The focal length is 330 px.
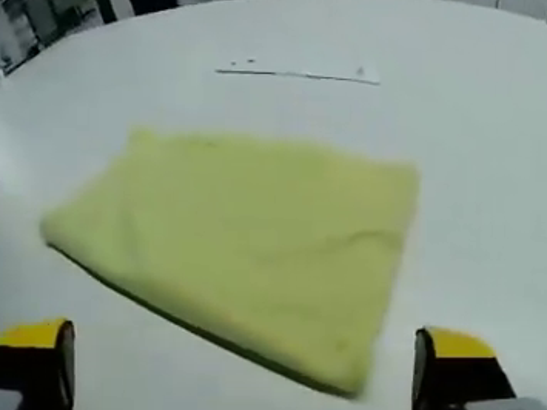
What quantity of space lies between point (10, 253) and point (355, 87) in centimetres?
52.2

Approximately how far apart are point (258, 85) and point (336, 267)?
337mm

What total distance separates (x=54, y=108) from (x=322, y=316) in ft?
2.457

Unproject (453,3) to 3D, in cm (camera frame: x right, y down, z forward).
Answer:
(54.2, -55.7, 69.9)

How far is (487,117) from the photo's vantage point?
0.341m

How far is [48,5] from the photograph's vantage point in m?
4.029

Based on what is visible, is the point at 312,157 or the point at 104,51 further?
the point at 104,51

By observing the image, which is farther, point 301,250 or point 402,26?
point 402,26

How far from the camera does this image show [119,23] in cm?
124.2

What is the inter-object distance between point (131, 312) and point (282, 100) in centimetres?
33.0

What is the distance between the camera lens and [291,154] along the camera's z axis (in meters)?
0.345

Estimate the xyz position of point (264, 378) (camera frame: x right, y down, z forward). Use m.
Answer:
(-0.004, 0.117, 0.197)

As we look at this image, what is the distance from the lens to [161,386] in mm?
198

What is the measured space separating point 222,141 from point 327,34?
39.0cm

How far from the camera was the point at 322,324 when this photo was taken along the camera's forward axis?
0.219 m

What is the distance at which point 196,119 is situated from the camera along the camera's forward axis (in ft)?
1.440

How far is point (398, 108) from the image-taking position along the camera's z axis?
1.248ft

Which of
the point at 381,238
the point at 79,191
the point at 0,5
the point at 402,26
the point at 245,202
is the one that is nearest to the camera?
the point at 381,238

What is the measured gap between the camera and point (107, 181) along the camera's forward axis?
373 millimetres

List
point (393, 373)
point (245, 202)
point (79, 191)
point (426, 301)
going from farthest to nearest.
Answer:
point (79, 191), point (245, 202), point (426, 301), point (393, 373)

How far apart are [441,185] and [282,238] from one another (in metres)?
0.162

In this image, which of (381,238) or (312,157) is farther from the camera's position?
(312,157)

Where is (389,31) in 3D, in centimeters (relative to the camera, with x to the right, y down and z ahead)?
(24.9, -35.0, 57.4)
